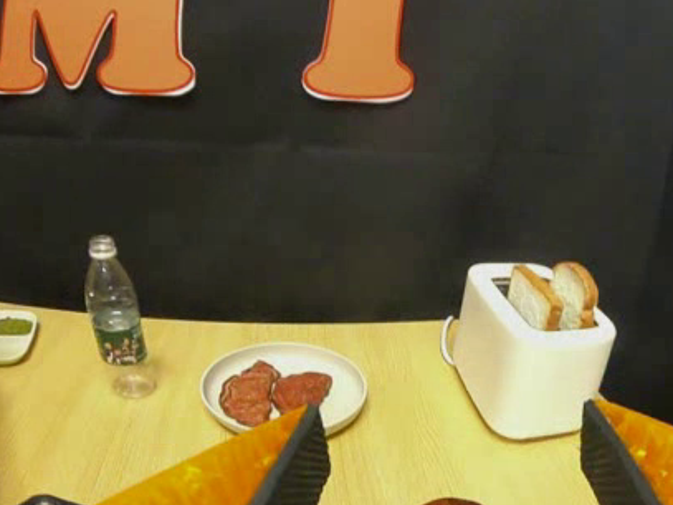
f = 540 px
- farther object (the spot at (407, 255) | the white toaster seen at (526, 350)): spot at (407, 255)
- distant one of the spot at (567, 461), the spot at (387, 413): spot at (387, 413)
- closest to lens, the spot at (42, 267) or the spot at (609, 7): spot at (609, 7)
